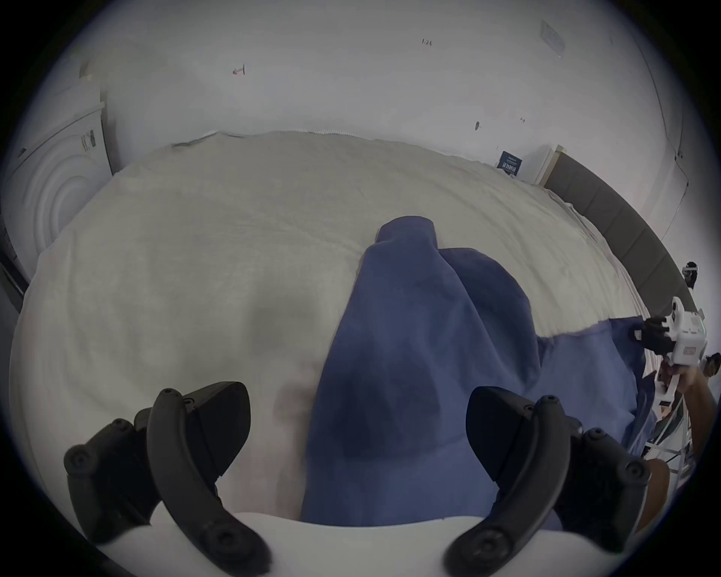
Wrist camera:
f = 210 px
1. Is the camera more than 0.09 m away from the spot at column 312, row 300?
yes
